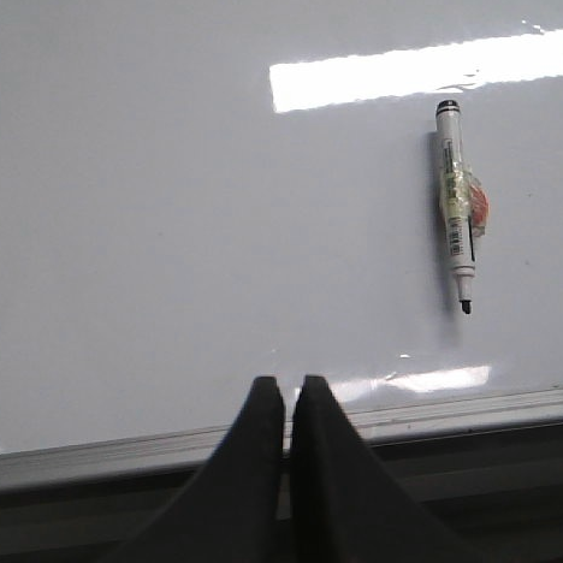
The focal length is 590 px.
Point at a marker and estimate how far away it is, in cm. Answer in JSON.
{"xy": [458, 208], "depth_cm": 35.2}
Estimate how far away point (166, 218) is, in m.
0.374
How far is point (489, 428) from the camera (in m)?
0.339
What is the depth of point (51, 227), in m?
0.371
